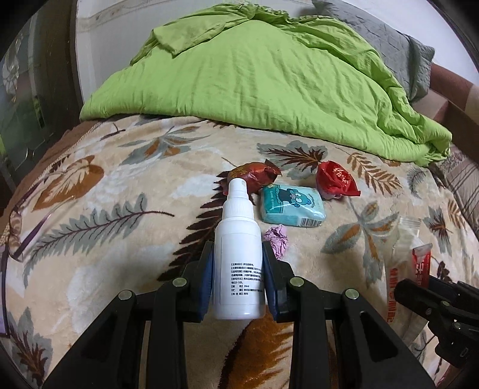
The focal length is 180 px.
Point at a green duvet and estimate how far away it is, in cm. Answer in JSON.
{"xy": [269, 81], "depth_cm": 37.7}
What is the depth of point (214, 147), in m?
0.303
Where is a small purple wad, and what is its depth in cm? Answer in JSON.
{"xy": [277, 241], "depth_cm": 17.8}
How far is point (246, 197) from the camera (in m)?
0.132
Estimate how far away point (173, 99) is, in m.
0.362
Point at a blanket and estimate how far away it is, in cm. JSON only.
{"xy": [105, 227], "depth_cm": 17.3}
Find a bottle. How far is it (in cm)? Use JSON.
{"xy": [238, 263], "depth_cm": 9.3}
